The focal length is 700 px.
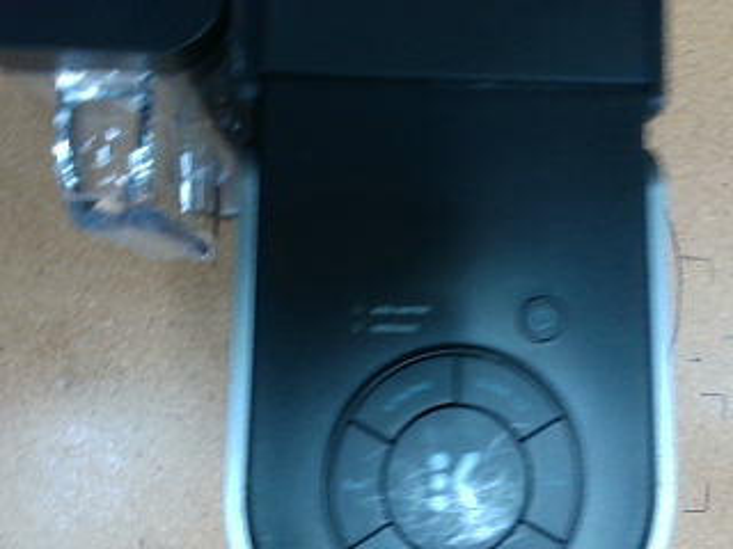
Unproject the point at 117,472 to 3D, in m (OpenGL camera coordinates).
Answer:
(-0.174, -0.133, -0.473)

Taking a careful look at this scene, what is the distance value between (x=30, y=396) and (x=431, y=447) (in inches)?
14.92

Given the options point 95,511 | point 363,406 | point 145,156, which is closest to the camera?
point 363,406

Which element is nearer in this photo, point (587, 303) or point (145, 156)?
point (587, 303)

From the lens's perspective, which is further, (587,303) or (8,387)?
(8,387)

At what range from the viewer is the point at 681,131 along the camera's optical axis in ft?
1.72

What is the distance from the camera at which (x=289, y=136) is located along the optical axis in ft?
0.62

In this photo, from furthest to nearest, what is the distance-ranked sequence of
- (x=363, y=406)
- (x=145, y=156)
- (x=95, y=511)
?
(x=95, y=511) > (x=145, y=156) > (x=363, y=406)

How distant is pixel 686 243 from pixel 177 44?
435mm

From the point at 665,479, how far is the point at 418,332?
78 millimetres

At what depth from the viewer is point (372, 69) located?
19.2 centimetres

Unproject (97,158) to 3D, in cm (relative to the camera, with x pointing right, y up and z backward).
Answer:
(-8.7, 3.6, -21.9)

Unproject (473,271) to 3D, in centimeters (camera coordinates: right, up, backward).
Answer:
(2.6, 0.1, -19.1)

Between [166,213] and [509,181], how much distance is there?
4.70 inches

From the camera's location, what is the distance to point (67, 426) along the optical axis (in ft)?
1.55

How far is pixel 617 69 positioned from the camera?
0.20 m

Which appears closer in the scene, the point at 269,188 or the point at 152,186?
the point at 269,188

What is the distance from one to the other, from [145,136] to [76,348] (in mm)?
304

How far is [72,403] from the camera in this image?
0.47m

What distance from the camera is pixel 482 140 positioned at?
194 millimetres

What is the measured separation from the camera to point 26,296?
477 mm

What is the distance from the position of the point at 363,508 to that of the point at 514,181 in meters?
0.10

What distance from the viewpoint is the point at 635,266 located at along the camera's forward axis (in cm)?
19.5
